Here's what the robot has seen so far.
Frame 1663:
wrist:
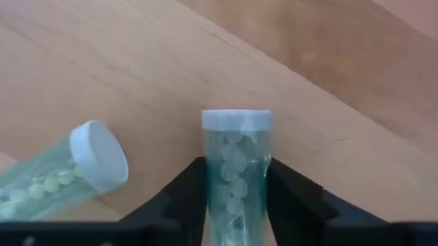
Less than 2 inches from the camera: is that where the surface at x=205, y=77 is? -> no
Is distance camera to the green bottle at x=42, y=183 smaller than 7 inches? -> yes
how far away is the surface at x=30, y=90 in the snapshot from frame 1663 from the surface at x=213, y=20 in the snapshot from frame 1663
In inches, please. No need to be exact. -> 3
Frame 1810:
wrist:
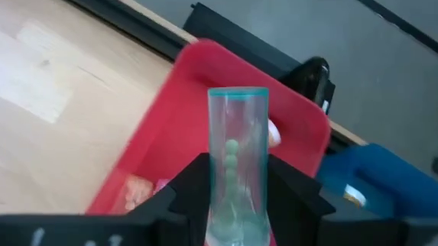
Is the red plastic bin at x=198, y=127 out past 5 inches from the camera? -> yes
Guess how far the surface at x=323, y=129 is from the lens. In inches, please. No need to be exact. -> 7
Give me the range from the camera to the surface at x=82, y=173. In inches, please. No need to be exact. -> 8
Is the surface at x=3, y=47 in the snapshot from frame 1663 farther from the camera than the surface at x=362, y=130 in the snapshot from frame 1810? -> no
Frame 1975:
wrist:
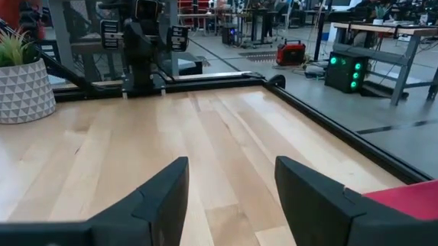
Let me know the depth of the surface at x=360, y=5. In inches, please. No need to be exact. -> 116
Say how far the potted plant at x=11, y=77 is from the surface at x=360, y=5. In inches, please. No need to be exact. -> 137
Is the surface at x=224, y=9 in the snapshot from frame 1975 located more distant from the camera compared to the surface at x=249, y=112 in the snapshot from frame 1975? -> yes
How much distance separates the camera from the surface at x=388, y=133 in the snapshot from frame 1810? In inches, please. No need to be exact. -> 51
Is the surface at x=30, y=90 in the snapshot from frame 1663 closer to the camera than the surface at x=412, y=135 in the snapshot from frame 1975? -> yes
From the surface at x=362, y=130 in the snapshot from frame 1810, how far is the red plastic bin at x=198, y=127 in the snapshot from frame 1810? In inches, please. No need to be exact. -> 50
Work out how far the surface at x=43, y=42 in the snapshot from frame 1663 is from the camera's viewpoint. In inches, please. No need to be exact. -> 4
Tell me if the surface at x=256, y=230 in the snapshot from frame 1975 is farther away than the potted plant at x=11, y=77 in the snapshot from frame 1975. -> no
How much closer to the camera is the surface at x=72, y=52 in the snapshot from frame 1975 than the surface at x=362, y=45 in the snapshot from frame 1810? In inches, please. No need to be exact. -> 21
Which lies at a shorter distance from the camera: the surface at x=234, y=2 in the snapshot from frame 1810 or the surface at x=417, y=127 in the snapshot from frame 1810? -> surface at x=234, y=2 in the snapshot from frame 1810
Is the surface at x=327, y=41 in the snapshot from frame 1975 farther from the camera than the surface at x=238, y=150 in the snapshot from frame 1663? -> yes
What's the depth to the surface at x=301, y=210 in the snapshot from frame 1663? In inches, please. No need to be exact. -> 3
